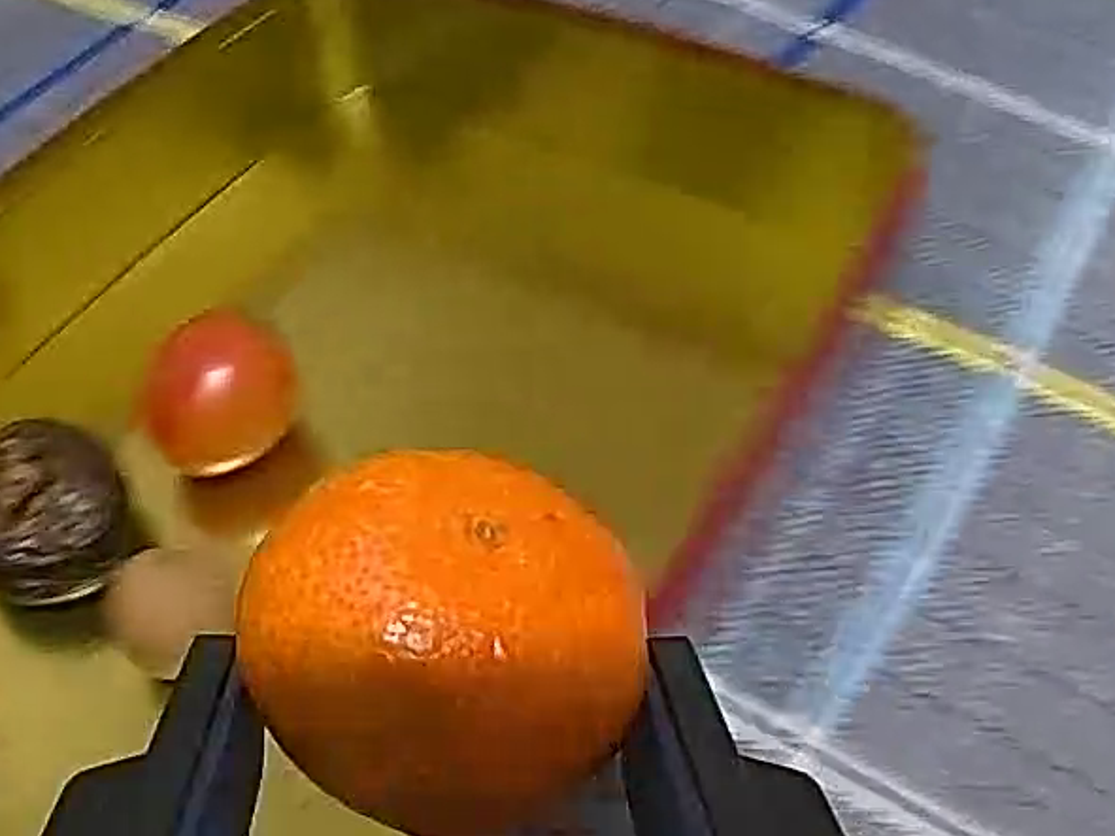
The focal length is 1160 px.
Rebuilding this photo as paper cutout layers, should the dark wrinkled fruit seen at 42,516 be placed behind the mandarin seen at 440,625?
yes
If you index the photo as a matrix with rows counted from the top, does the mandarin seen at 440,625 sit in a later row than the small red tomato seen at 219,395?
yes
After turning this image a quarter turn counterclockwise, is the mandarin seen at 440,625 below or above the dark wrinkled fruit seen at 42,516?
above
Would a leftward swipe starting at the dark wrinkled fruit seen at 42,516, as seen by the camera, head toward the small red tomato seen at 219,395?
no
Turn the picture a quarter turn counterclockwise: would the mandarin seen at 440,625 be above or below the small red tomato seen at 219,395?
above
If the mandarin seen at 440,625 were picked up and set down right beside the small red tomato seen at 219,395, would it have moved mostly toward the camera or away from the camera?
away from the camera
